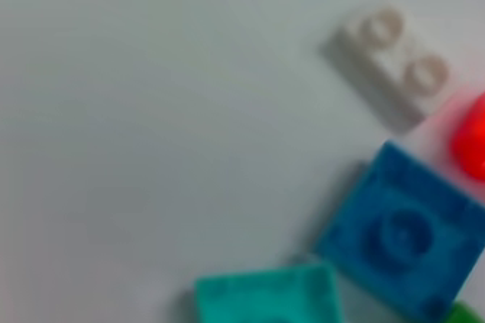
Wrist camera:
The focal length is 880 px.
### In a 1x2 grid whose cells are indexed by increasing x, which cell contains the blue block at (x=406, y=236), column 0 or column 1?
Column 1.

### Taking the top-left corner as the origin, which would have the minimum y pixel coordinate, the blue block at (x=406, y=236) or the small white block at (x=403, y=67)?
The small white block.

